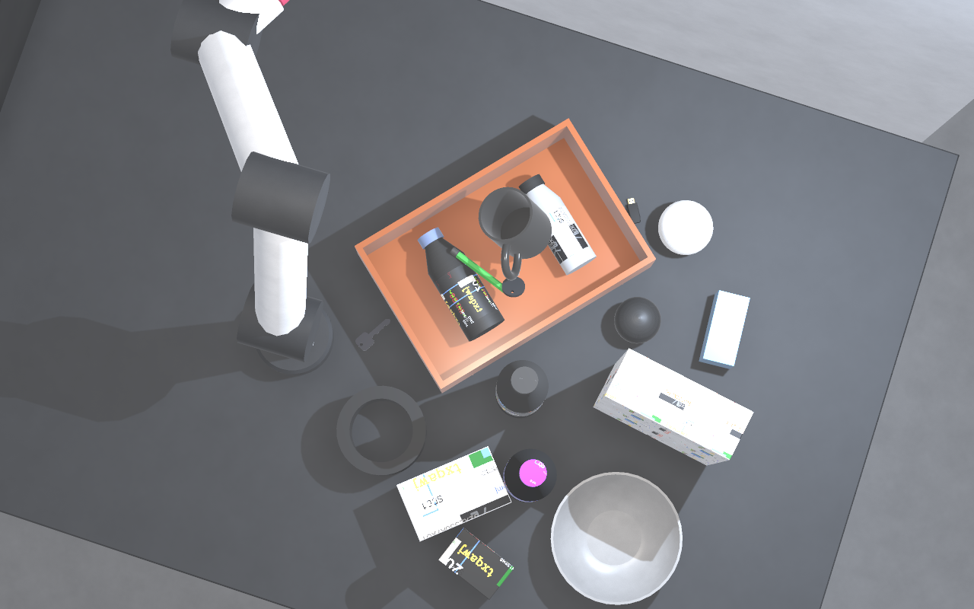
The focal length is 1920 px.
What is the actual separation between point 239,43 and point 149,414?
55.4cm

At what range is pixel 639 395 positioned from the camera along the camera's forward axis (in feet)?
7.018

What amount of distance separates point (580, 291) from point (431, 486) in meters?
0.307

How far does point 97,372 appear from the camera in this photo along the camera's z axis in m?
2.354

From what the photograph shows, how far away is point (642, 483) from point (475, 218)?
384 mm

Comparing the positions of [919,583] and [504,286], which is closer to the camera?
[504,286]

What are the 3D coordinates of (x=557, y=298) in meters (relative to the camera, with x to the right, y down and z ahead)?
(0.086, -0.008, 2.365)

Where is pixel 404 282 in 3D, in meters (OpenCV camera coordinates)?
(-0.101, -0.028, 2.366)

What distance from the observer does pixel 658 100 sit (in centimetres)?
239.6

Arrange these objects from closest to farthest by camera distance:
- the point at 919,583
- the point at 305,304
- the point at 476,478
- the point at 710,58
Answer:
the point at 305,304 → the point at 476,478 → the point at 710,58 → the point at 919,583

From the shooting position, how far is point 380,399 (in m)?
2.315

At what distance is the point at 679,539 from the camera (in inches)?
90.14

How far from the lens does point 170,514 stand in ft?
7.661

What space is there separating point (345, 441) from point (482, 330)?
0.690ft

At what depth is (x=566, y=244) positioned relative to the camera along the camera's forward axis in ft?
7.641

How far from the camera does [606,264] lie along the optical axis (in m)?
2.370

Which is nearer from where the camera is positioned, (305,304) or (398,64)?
(305,304)
